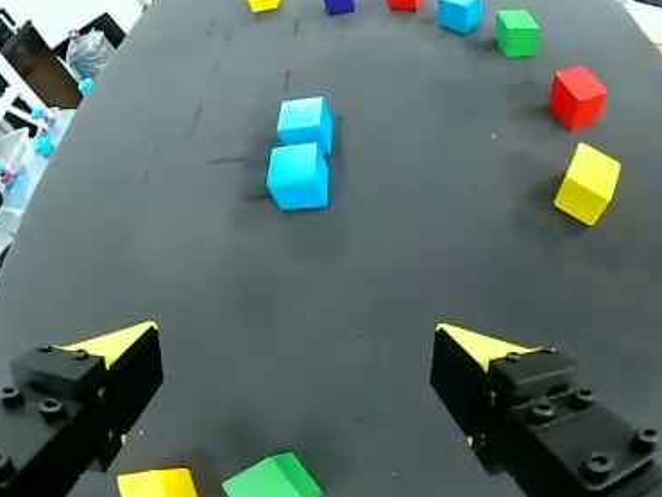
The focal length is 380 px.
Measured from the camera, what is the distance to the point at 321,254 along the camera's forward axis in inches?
8.75

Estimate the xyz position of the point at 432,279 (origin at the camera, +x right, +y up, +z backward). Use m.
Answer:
(0.055, -0.018, -0.200)

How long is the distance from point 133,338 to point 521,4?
1.379 feet

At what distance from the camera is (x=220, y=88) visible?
1.050 ft

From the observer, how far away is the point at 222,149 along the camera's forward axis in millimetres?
281

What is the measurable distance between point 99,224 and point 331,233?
0.202 meters

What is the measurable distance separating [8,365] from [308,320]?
0.278m

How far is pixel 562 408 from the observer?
2.50 inches

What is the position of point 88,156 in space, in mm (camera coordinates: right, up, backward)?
(-253, 90, -327)

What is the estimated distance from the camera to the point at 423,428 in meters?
0.167

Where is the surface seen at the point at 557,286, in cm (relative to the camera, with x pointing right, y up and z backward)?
(12.4, -2.5, -18.0)

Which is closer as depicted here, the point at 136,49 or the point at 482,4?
the point at 482,4

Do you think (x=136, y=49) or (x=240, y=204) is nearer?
(x=240, y=204)

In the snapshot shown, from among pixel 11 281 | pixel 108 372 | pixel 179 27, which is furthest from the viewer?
pixel 179 27

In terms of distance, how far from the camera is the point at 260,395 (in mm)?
192

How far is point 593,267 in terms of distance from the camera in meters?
0.178

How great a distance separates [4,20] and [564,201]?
2.202 meters

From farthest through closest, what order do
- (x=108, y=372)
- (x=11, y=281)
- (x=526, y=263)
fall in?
(x=11, y=281) → (x=526, y=263) → (x=108, y=372)

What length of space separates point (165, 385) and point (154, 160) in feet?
0.636

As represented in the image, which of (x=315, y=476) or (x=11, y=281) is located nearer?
(x=315, y=476)

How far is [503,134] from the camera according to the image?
0.230m

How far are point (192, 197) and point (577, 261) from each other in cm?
26.1

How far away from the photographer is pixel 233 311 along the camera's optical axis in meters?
0.218
